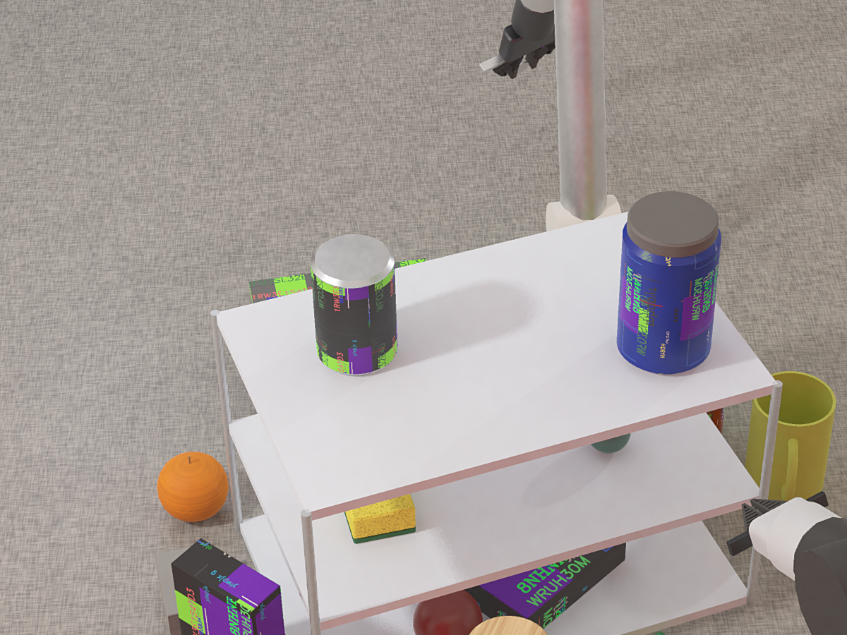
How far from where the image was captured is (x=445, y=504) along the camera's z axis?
1898mm

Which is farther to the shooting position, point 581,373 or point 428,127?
point 428,127

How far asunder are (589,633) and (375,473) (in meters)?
0.35

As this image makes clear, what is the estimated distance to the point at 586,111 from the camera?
2.21m

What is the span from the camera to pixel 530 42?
2.47 m

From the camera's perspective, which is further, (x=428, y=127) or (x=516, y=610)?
(x=428, y=127)

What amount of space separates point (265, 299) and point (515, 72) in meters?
0.50

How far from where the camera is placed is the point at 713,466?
1.93m

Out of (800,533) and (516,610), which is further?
(516,610)

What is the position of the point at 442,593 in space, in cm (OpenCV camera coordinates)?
(1.7, 24.8, 182.3)

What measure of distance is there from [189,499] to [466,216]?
0.60 m

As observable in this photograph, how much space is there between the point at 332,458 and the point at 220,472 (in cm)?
35.3

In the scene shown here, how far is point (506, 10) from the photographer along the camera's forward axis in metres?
2.85

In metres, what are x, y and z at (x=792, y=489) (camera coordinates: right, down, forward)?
(0.369, 0.172, 2.029)

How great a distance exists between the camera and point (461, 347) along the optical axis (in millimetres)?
1856

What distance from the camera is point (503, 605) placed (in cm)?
194.2

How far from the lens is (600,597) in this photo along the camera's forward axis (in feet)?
6.54

